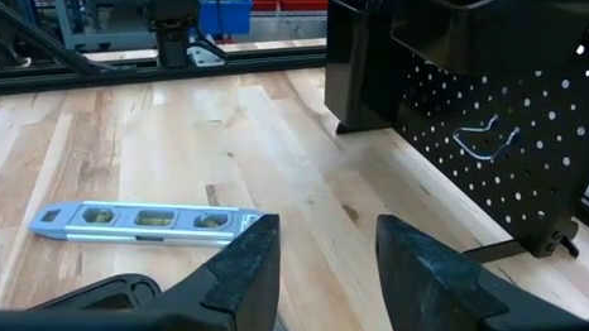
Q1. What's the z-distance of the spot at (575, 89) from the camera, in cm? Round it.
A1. 29 cm.

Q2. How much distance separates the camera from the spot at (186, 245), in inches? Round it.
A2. 15 in.

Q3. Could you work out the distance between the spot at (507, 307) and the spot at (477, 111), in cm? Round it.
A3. 37 cm.

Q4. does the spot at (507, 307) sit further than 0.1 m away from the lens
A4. No.

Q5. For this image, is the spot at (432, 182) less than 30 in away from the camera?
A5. Yes.

